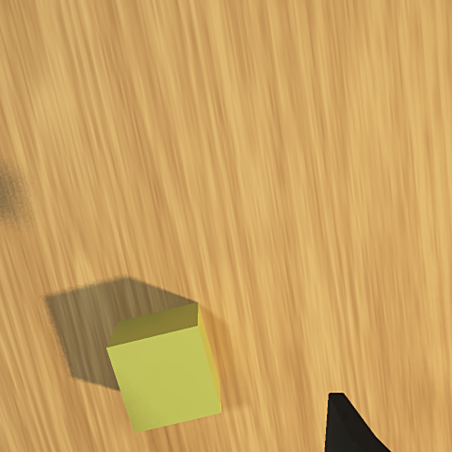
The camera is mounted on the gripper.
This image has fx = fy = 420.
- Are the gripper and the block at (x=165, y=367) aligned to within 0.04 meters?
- yes
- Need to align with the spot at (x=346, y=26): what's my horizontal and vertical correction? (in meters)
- 0.081 meters right / 0.125 meters up
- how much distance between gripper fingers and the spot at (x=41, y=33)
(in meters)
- roughly 0.158 meters
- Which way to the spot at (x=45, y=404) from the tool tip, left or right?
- left
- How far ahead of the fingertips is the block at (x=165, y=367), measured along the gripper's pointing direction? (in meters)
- roughly 0.064 meters
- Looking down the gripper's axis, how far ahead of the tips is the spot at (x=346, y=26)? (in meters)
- roughly 0.089 meters
